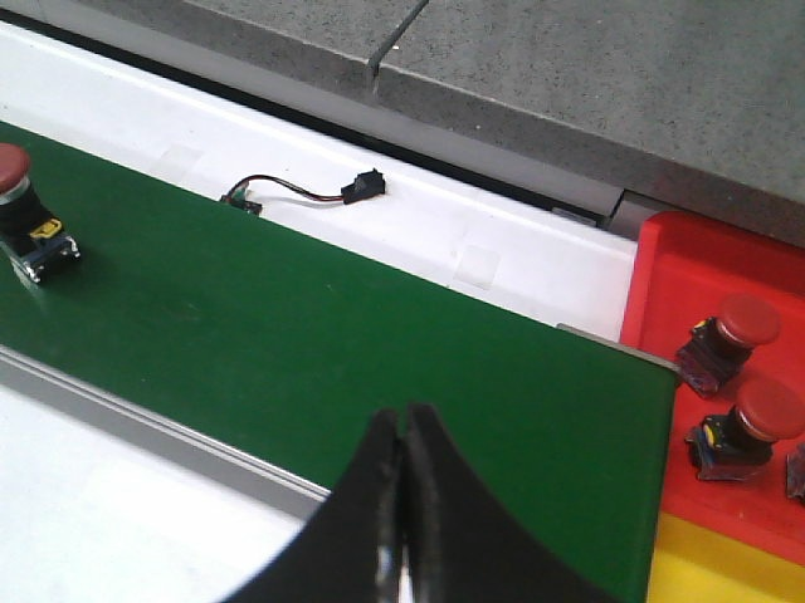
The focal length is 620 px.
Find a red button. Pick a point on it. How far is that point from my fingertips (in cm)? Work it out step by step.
Where the fingertips would meet: at (414, 456), depth ≈ 11.7 cm
Red button: at (772, 411), depth ≈ 35.2 cm
Forward = object depth − fingertip depth = 35.2 − 11.7 = 23.5 cm
Right of the fingertips ≈ 20.8 cm
Down from the fingertips ≈ 3.8 cm
Distance = √(forward² + right² + down²) = √(23.5² + 20.8² + 3.8²) = 31.6 cm
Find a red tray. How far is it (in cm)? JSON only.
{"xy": [694, 260], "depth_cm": 51.4}
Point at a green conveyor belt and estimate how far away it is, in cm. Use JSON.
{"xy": [247, 329], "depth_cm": 36.6}
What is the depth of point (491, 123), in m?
0.49
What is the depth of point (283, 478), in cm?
32.2
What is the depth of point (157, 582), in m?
0.34
